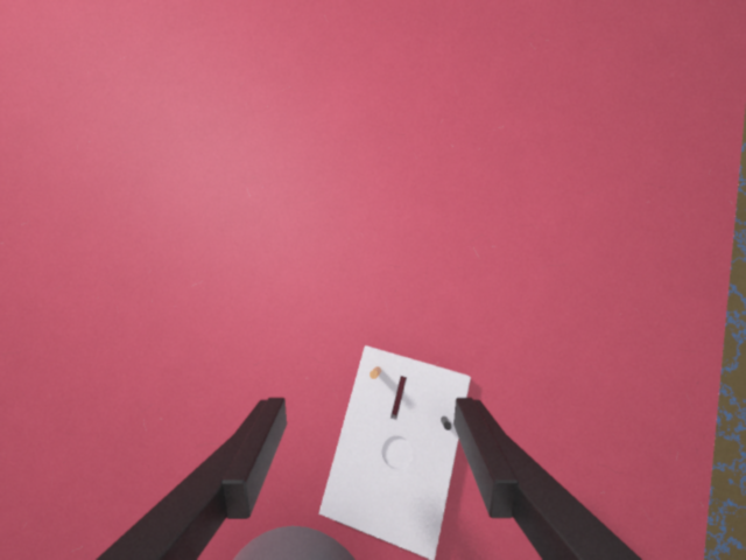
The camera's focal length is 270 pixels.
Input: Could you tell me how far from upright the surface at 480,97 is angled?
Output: ~90°.
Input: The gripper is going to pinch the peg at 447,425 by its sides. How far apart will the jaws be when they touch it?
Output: ~5 mm.
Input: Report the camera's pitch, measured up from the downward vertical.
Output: ~14°.
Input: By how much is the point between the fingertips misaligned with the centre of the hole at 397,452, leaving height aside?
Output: ~39 mm.
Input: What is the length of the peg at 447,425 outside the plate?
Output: ~12 mm.
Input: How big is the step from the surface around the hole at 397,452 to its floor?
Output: ~3 mm.
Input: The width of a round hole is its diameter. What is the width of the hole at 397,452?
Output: ~18 mm.
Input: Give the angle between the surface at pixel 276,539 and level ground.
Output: ~90°.
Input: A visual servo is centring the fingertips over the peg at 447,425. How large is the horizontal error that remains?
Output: ~41 mm.
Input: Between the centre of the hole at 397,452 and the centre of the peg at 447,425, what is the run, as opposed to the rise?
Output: ~34 mm.
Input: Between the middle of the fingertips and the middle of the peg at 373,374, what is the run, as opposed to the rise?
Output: ~9 mm.
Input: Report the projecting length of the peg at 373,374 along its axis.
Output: ~23 mm.
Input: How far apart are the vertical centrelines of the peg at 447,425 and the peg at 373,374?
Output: ~49 mm.
